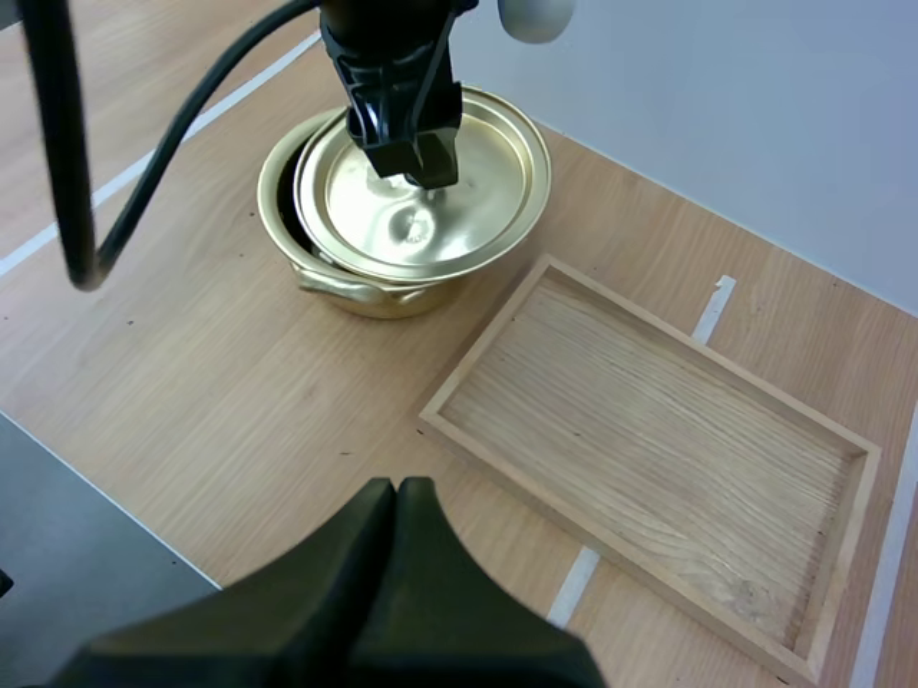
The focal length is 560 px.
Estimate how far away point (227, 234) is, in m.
0.425
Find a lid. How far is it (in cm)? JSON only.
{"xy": [387, 228], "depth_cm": 34.7}
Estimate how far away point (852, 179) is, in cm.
39.9
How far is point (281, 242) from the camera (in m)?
0.340
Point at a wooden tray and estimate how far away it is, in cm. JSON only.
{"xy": [725, 493], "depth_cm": 35.5}
